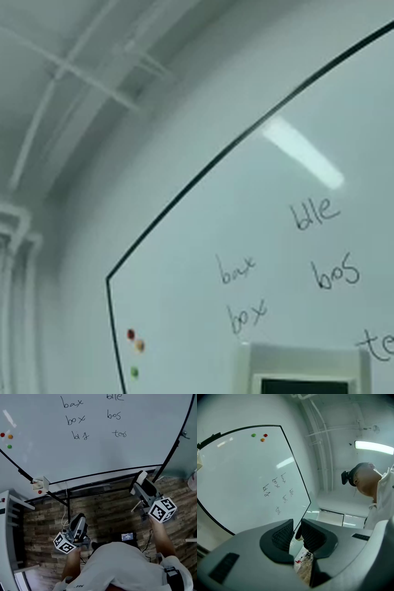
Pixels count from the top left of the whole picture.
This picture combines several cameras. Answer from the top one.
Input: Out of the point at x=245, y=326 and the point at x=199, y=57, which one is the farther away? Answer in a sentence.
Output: I think the point at x=199, y=57.
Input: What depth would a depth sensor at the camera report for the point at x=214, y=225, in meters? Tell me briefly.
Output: About 0.606 meters from the camera.
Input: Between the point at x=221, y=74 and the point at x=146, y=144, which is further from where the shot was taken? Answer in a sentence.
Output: The point at x=146, y=144 is farther.
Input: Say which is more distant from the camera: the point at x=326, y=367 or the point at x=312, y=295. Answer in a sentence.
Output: My answer is the point at x=312, y=295.
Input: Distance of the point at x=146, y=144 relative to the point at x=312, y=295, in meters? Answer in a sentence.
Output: The distance is about 1.636 meters.
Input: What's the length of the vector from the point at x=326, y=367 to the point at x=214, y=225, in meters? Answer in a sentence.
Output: I'd say 0.526 meters.
